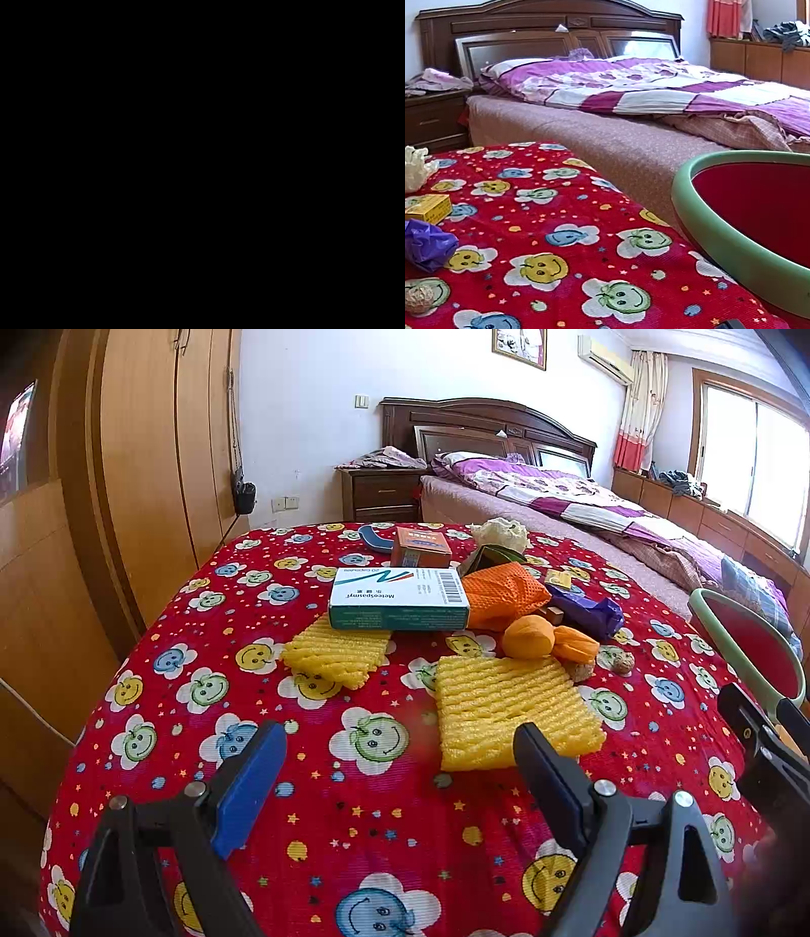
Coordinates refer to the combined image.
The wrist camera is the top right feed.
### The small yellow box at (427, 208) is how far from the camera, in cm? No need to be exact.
Somewhere near 27 centimetres.

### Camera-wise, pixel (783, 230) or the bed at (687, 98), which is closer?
Pixel (783, 230) is the nearer one.

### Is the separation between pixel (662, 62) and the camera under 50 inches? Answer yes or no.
no

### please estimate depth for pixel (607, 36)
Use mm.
It's 2540 millimetres away.

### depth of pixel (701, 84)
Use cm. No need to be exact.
Looks like 179 centimetres.

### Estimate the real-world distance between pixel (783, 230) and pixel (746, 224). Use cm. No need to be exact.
It's about 5 centimetres.

